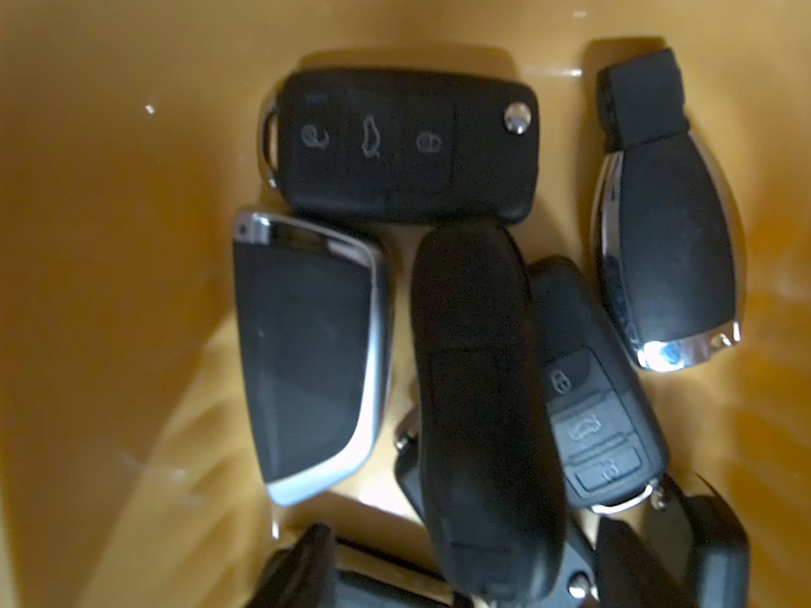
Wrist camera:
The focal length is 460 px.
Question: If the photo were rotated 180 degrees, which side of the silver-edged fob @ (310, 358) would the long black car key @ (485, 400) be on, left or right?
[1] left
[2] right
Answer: [1] left

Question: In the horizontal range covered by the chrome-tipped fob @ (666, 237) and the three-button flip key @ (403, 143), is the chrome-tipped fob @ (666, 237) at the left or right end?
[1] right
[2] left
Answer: [1] right

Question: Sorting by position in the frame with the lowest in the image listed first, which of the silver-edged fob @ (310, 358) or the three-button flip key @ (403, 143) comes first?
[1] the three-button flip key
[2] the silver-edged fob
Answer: [2] the silver-edged fob

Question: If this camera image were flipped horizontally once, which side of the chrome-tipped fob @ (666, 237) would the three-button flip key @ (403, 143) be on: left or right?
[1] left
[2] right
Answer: [2] right

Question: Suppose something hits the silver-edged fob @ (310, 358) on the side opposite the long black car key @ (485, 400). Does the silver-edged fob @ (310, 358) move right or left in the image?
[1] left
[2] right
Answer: [2] right

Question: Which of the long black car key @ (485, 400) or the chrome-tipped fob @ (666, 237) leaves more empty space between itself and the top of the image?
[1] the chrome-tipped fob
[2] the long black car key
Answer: [2] the long black car key

